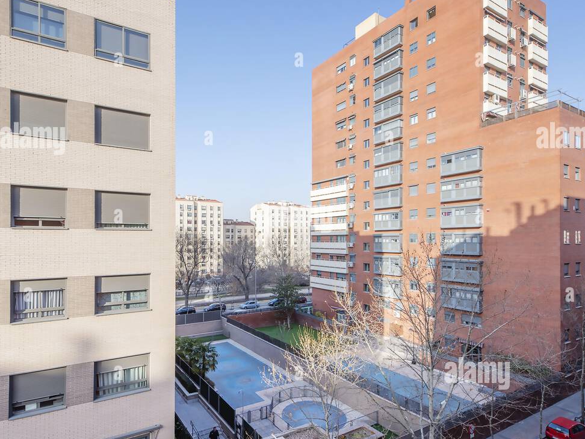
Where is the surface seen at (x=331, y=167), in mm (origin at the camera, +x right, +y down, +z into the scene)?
(4509, -5789, 44323)

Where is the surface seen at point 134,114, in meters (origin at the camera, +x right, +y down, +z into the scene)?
(-5.07, -3.35, 12.78)

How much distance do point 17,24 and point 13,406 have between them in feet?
34.2

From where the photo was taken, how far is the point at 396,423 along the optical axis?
18553 millimetres

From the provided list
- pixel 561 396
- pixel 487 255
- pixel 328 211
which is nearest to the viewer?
pixel 561 396

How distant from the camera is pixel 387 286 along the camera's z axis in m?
35.5

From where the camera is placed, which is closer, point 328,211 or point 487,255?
point 487,255

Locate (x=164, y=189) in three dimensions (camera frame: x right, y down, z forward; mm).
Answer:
(-4228, -964, 12921)

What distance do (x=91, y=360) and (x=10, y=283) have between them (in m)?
3.05

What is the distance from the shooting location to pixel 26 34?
11292mm

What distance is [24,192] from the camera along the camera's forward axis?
10898 mm

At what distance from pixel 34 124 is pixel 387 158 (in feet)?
96.5

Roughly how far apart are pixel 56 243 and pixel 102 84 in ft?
16.5

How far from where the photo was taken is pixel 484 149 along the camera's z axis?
27.7 metres

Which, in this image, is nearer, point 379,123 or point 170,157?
point 170,157

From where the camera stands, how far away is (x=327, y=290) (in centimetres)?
4379

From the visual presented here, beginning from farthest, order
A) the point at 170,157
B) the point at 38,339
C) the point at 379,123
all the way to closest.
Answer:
the point at 379,123, the point at 170,157, the point at 38,339

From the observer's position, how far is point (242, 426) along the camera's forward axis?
17.9 m

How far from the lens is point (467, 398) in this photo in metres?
22.1

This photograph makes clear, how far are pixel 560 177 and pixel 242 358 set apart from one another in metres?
26.9

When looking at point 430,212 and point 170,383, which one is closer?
point 170,383

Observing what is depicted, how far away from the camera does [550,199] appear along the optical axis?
23.9 m

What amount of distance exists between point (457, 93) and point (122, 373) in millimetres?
29360
